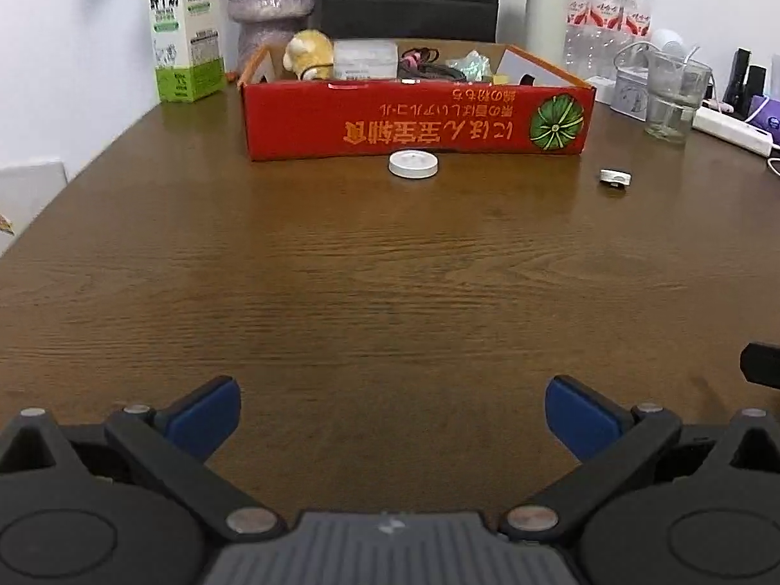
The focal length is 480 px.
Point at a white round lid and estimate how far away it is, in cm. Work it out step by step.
Location: (413, 164)
Endpoints: (388, 165), (438, 165)
Apparent size = 438 − 388 = 50 px
Actual size ≈ 4.0 cm
Depth = focal length × actual size / apparent size = 480 × 4.0 / 50 = 38.4 cm
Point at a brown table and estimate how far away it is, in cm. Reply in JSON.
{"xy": [400, 282], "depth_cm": 27.1}
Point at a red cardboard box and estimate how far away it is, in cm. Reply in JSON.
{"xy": [419, 127], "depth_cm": 40.7}
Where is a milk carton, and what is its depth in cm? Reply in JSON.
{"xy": [186, 24], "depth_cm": 51.4}
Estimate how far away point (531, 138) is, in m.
0.429
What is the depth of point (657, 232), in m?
0.331
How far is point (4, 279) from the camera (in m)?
0.258
